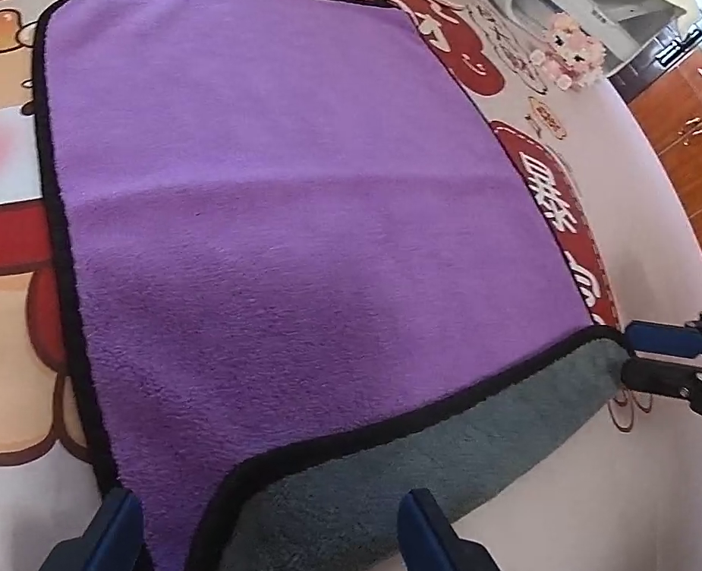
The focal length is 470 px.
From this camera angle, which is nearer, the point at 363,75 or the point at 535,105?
the point at 363,75

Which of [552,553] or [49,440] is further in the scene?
[552,553]

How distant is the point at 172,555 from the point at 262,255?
0.370 ft

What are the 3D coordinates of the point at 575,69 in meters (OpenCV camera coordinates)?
(0.294, -0.285, 0.504)

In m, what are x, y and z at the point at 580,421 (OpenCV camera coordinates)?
(0.125, 0.064, 0.221)

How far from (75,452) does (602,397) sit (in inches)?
10.27

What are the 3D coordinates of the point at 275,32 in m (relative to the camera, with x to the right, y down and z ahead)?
(-0.039, -0.162, 0.262)

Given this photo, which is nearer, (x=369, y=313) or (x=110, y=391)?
(x=110, y=391)

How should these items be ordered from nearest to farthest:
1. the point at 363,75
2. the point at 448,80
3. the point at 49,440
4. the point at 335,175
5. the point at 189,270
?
the point at 49,440 → the point at 189,270 → the point at 335,175 → the point at 363,75 → the point at 448,80

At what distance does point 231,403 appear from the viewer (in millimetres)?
146

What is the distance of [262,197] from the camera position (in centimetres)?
19.2

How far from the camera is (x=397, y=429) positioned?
0.536ft

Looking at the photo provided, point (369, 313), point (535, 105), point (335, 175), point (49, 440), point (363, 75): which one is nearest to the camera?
point (49, 440)

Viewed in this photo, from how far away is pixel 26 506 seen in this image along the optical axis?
0.102m

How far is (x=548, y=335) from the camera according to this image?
24.9 centimetres

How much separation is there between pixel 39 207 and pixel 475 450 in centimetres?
19.3

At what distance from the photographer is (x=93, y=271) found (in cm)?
14.3

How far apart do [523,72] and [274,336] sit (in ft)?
1.536

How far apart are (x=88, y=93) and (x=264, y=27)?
12.8 cm

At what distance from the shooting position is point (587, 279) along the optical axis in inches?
12.33

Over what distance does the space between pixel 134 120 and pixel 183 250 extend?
0.072 m

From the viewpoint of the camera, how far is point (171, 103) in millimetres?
195

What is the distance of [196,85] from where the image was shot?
0.208 m
